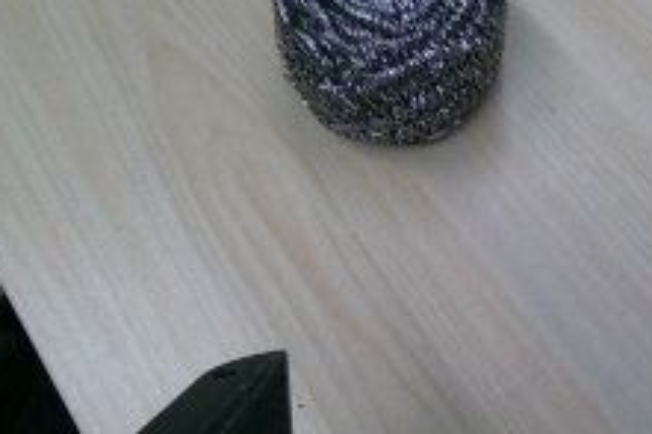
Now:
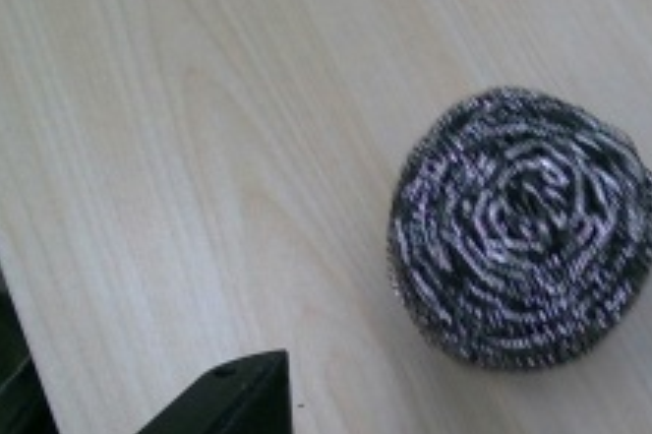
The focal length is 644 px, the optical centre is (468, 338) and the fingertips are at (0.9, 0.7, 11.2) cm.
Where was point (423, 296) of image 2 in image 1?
[307, 51]
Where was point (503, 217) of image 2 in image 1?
out of view
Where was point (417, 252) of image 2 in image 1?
[294, 7]
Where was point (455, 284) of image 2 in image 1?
[332, 28]
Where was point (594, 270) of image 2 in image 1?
out of view
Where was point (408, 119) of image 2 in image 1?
out of view
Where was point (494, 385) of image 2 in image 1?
[396, 164]
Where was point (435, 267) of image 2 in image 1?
[312, 18]
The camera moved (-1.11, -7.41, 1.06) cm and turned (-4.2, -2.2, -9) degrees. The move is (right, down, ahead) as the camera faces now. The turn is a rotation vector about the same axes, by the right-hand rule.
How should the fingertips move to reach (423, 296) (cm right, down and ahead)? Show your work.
In image 1: (307, 51)
Lens distortion: small
With the camera's turn undone = (307, 51) rotated by (4.2, 2.2, 9) degrees = (379, -26)
Disparity in y = -26 - 296 = -322 px
Pixels from centre = -26 - 338 = -364 px
Depth = (focal length · move down - pixels from centre · move ahead) / disparity = (644 · (-7.41) - (-364) · 1.06) / (-322) = (-4772.04 - (-385.84)) / (-322) = -4386.2 / (-322) = 13.6 cm
Right of the camera = (x - centre x) · depth / focal length = (423 - 468) · 13.6 / 644 = -1.0 cm
Down from the camera = (y - centre y) · depth / focal length = (296 - 338) · 13.6 / 644 = -0.9 cm
Offset = (right, down, depth) - fingertips = (-1.0, -0.9, 13.6) - (0.9, 0.7, 11.2) = (-1.9, -1.6, 2.4) cm
If I closed now, would that point be between the fingertips? no
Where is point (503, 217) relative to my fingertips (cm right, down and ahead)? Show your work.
In image 1: out of view, so can't triangulate
Depth ≈ 12.9 cm
Right of the camera = (x - centre x) · depth / focal length = (503 - 468) · 12.9 / 644 = 0.7 cm
Down from the camera = (y - centre y) · depth / focal length = (217 - 338) · 12.9 / 644 = -2.4 cm
Offset = (right, down, depth) - fingertips = (0.7, -2.4, 12.9) - (0.9, 0.7, 11.2) = (-0.2, -3.1, 1.7) cm
If I closed now, would that point be between the fingertips? no
